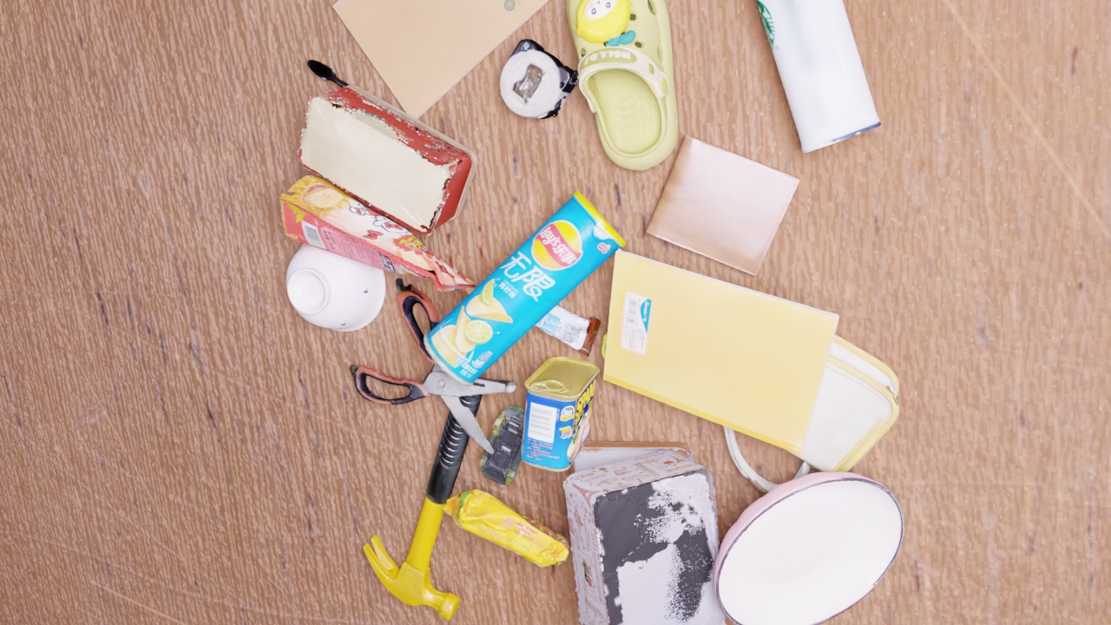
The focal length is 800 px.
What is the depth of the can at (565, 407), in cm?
80.6
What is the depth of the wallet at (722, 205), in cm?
75.2
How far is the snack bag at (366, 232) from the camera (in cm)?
81.6
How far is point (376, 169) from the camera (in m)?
0.77
